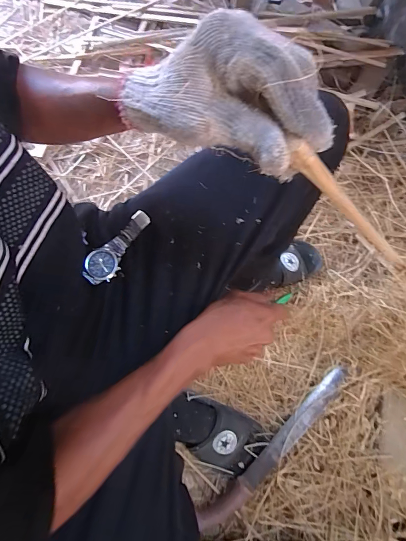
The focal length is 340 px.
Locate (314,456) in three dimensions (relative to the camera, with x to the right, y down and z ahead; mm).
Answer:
(205, 331, 663)

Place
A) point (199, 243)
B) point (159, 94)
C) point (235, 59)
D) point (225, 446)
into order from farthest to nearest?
point (225, 446) → point (199, 243) → point (159, 94) → point (235, 59)

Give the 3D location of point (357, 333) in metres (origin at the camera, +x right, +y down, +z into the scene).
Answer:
(0.336, 0.129, 0.749)

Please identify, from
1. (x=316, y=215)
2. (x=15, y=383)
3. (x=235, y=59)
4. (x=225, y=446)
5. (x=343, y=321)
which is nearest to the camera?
(x=235, y=59)

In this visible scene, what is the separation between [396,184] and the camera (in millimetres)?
834

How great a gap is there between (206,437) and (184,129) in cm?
57.1

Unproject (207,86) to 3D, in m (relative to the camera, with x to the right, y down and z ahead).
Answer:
(0.003, -0.113, 0.192)

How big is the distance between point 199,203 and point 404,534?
26.07 inches

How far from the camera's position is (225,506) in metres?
0.639

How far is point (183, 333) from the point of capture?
0.371m

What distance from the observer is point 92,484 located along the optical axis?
1.069 feet

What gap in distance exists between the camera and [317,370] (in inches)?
27.44

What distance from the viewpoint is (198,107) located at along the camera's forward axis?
195mm

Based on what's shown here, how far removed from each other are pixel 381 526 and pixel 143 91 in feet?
2.472

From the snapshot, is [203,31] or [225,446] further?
[225,446]

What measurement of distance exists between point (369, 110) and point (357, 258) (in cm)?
44.5

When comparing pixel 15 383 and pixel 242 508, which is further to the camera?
pixel 242 508

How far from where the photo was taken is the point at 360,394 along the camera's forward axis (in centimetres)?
66.6

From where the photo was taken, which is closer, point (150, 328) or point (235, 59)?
point (235, 59)

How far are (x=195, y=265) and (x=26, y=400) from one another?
20.7 cm

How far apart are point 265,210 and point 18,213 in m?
0.263

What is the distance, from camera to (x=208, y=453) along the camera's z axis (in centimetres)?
66.2

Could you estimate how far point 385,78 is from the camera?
3.037ft
